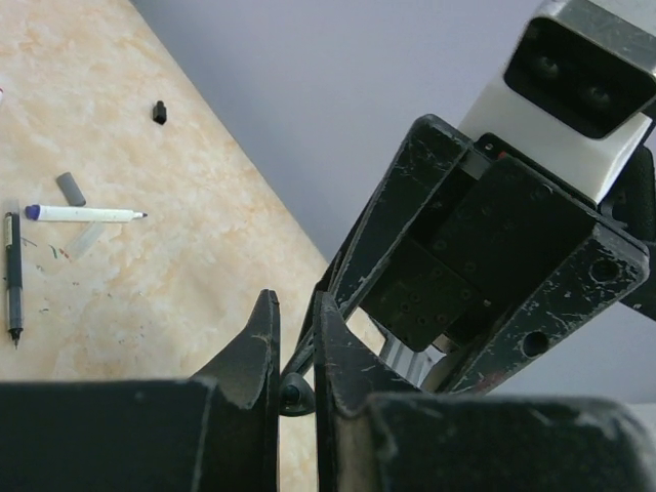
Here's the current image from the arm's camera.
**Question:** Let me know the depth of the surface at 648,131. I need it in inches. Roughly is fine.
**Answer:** 7 inches.

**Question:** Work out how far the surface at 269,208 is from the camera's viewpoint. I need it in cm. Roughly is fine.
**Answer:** 62 centimeters.

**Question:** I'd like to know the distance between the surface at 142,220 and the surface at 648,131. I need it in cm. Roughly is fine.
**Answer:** 40 centimeters.

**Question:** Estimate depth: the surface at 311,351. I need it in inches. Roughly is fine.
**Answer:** 6 inches.

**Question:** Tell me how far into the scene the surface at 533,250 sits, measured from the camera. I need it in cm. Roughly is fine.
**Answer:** 17 centimeters.

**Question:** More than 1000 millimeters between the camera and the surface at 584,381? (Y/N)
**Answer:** N.

